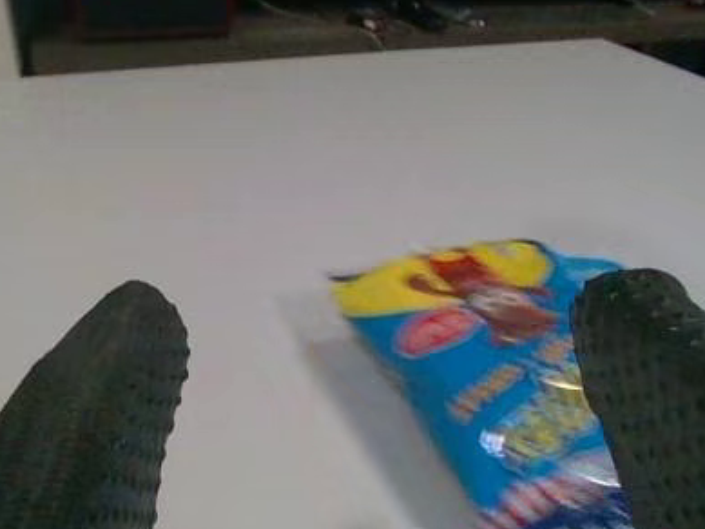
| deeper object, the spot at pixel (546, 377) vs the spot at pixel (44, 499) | the spot at pixel (546, 377) |
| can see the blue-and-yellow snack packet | yes |
